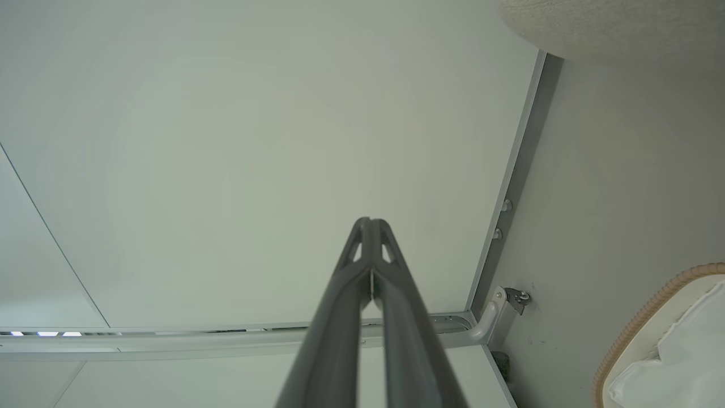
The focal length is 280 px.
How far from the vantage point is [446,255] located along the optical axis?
80.6cm

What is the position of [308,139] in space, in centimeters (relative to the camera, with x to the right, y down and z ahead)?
(-11.7, -14.1, 61.8)

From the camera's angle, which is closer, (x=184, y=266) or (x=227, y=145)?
(x=227, y=145)

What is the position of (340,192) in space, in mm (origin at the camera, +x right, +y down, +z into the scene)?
(-53, -27, 684)

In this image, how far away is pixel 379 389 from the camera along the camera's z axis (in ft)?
2.251

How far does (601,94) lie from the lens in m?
0.504

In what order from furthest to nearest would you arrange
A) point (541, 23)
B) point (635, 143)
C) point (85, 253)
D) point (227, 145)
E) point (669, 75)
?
point (85, 253)
point (227, 145)
point (635, 143)
point (669, 75)
point (541, 23)

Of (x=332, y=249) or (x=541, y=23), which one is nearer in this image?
(x=541, y=23)

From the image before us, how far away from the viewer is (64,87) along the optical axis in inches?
20.20

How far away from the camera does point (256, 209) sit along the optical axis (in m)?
0.683

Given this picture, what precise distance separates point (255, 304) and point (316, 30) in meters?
0.742

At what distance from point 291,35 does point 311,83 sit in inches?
3.53

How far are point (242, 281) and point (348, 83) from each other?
0.603 m

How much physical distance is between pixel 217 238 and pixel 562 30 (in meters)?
0.761

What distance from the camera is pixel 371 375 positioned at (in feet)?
2.354

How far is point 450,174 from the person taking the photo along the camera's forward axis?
2.239ft

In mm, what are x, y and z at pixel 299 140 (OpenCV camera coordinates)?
(-139, -139, 617)

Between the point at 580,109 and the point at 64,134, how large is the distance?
106.6 centimetres

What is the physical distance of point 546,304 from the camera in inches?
25.85

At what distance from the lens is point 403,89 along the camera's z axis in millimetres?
581

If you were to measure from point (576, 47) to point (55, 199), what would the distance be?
3.232 ft

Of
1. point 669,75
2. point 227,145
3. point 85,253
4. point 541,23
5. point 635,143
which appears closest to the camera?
point 541,23

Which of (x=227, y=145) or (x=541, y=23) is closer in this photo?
(x=541, y=23)
